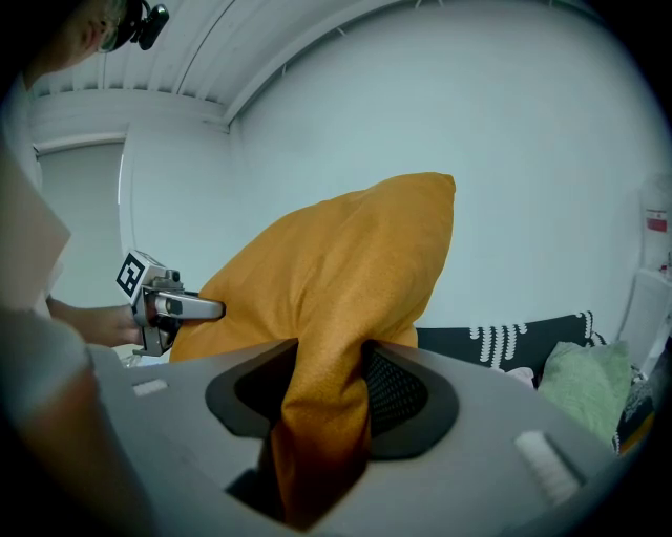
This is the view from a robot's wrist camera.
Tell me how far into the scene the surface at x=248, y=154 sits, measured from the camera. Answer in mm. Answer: 1351 mm.
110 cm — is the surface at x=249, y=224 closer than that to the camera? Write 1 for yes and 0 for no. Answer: 0
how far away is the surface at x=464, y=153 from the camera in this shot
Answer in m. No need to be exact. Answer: 0.57 m.
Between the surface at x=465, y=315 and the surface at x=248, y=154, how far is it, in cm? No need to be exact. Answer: 230 cm.
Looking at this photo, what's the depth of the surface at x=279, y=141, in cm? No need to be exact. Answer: 112 cm.
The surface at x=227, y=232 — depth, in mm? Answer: 1385 mm.
